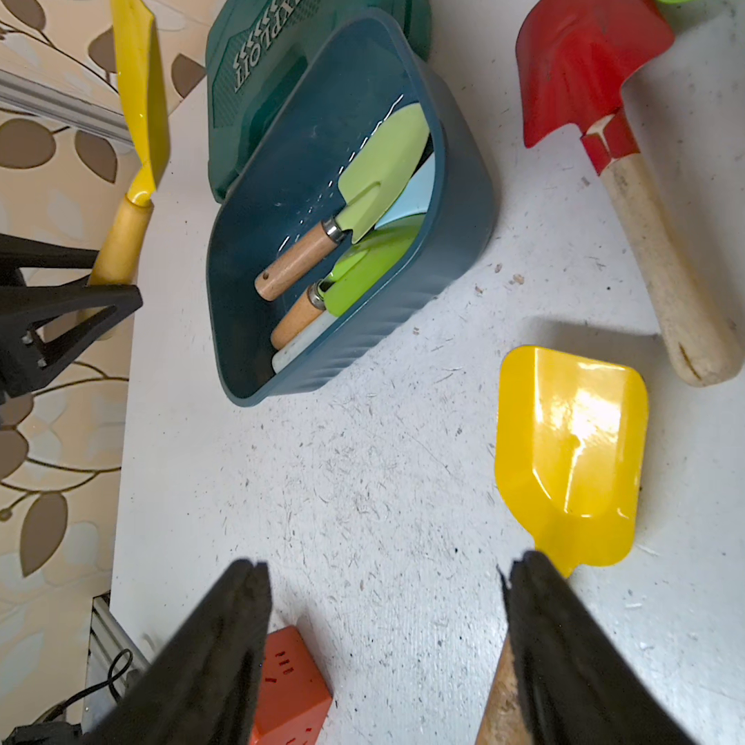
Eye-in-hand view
What two moves in the plane perpendicular to the gripper's axis would put the TCP in line with the blade located at column 594, row 30? Answer in a sentence.
Answer:
In the plane perpendicular to the gripper's axis, the tool must move to align with the blade located at column 594, row 30 by 9.3cm to the right and 10.3cm up.
Closer to the TCP: the wooden handle located at column 705, row 352 or the lidless dark teal storage box located at column 369, row 76? Answer in a sentence.
Answer:
Checking the wooden handle located at column 705, row 352 against the lidless dark teal storage box located at column 369, row 76, the one nearer my gripper is the wooden handle.
Along the direction of approach, how far does the blade located at column 594, row 30 lie ahead of the tips? Answer in a sentence.
Answer:
Ignoring sideways offset, the blade located at column 594, row 30 is ahead of the fingertips along the gripper's axis by 17.2cm.
